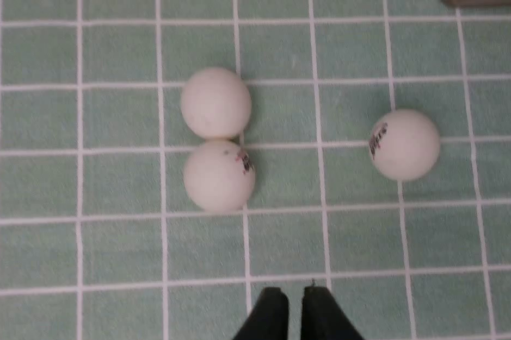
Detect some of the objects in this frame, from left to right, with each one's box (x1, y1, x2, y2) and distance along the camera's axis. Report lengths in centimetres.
white ping pong ball: [181, 67, 252, 140]; 26.7 cm
white ping pong ball: [183, 140, 255, 212]; 25.9 cm
white ping pong ball: [368, 109, 440, 181]; 26.7 cm

